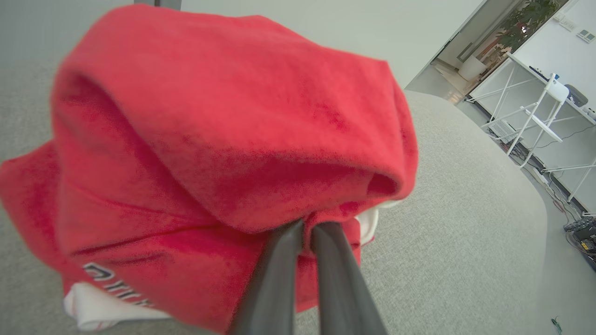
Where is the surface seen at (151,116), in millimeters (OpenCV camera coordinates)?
(-39, -14, 60)

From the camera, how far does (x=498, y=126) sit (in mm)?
2812

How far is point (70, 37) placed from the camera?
1.262ft

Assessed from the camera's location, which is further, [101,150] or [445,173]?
[445,173]

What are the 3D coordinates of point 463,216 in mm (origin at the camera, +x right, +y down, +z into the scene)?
(208, 62, 282)

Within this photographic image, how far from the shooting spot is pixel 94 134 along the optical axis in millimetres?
64

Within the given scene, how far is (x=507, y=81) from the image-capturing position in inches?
113.92

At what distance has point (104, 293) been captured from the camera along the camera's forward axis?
0.301ft

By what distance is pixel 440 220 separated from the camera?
25.4 centimetres

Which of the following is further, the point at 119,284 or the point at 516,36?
the point at 516,36

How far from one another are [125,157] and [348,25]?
2.357 ft

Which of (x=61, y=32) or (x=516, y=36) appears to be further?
(x=516, y=36)

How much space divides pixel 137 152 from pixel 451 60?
546.9cm

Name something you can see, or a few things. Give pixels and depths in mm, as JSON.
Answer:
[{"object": "red clothing", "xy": [224, 140], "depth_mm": 65}, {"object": "seat", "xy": [465, 210], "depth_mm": 296}]

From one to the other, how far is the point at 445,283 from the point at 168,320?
21.9cm

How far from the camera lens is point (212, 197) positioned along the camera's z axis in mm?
74

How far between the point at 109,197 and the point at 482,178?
1.625 feet

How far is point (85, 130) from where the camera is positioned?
0.206 feet
